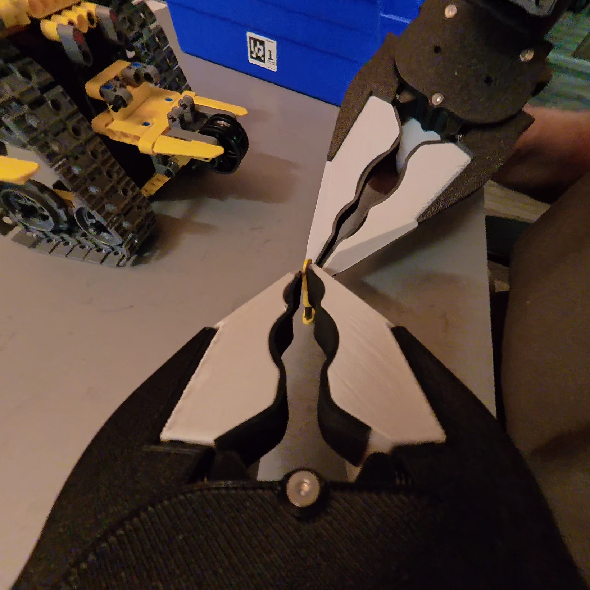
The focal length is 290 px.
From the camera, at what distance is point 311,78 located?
36.5cm

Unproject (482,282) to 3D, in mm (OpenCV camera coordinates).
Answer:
(154, -9, 231)

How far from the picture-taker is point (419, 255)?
0.795 feet

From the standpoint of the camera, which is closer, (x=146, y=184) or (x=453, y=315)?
(x=453, y=315)

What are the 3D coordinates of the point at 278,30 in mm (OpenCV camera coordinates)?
(-17, -299, 342)

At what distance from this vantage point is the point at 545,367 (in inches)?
6.11

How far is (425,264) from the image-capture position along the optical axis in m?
0.24

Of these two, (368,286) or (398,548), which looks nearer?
(398,548)

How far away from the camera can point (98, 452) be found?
0.203 ft

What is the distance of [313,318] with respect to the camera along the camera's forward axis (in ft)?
0.63

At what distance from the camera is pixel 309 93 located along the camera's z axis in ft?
1.25

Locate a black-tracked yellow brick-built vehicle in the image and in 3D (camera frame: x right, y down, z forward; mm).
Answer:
(75, 154), at (-118, -75, 166)

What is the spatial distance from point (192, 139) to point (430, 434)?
0.20 metres

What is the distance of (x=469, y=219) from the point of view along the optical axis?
0.900 ft

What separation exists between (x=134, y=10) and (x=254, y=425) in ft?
0.88

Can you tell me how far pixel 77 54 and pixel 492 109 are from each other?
0.21m

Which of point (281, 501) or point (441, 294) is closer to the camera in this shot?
point (281, 501)

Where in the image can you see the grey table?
(75, 333)

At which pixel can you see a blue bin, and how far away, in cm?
(291, 16), 32.4 cm

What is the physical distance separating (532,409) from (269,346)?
159 mm
